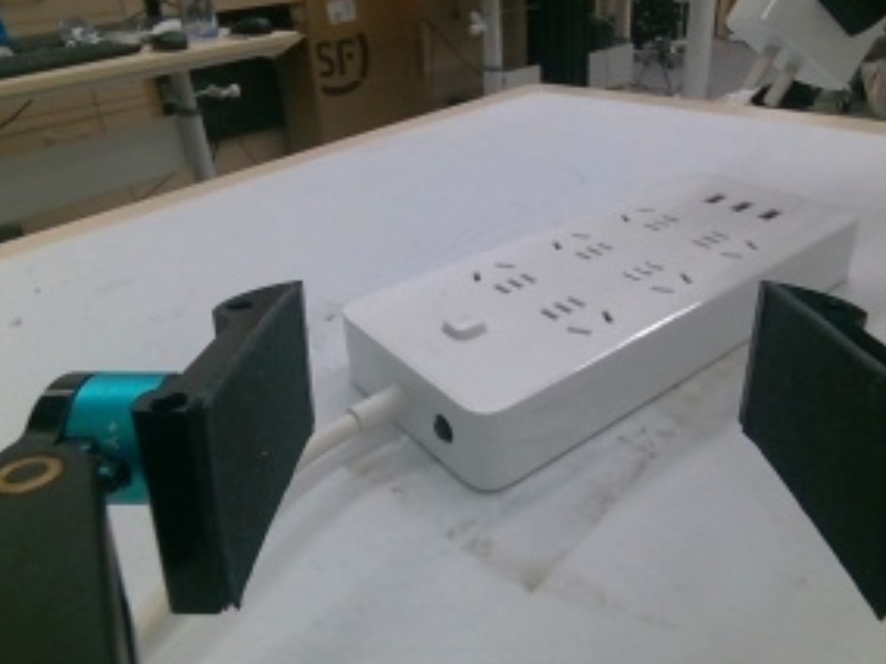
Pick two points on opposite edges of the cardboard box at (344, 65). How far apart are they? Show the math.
Actual size ≈ 59.1 cm
Edges: (280, 71), (420, 59)
Size in the image = √((420 − 280)² + (71 − 59)²) = 141 px
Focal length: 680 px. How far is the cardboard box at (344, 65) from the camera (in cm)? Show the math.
Distance from the camera = focal length × actual size ÷ size in the image = 680 × 59.1 ÷ 141 = 285.0 cm
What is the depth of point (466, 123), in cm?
57.9
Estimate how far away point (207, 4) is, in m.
1.549
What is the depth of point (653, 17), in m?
2.936
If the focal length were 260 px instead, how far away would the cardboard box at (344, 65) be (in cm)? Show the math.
Distance from the camera = focal length × actual size ÷ size in the image = 260 × 59.1 ÷ 141 = 109.0 cm
